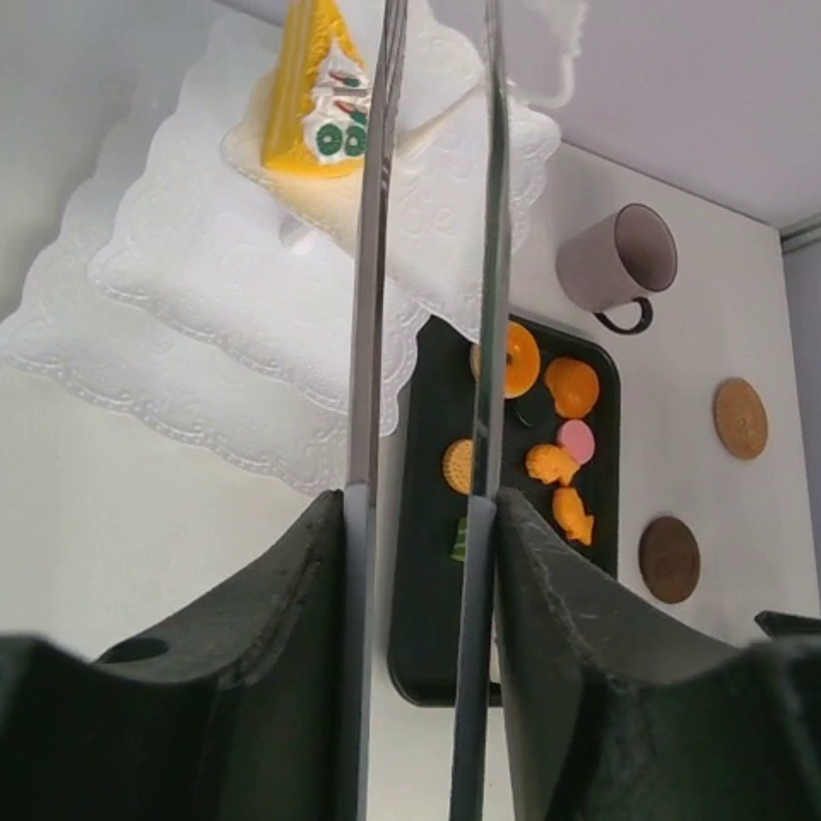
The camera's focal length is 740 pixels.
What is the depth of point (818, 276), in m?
1.012
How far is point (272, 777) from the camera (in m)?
0.063
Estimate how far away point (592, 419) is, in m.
0.742
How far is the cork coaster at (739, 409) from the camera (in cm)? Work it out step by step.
Real size ≈ 9.7 cm
Edges: (740, 378), (740, 457)
Apparent size = 457 - 378 = 79 px
Depth = focal length * real size / apparent size = 740 * 9.7 / 79 = 90.9 cm
